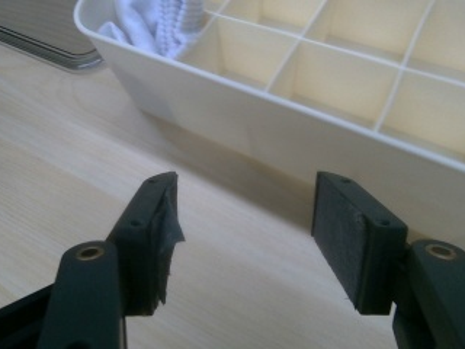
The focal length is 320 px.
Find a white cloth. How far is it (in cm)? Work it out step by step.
Pixel: (159, 25)
Edges: (99, 29), (199, 29)
Span in the image = 199 - 99 = 100 px
Actual span ≈ 6.1 cm
Depth = focal length · actual span / span in the image = 320 · 6.1 / 100 = 19.5 cm
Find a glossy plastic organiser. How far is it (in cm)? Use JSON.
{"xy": [362, 89], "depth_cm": 19.1}
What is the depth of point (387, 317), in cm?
16.1
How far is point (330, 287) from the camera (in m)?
0.170
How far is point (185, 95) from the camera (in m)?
0.175
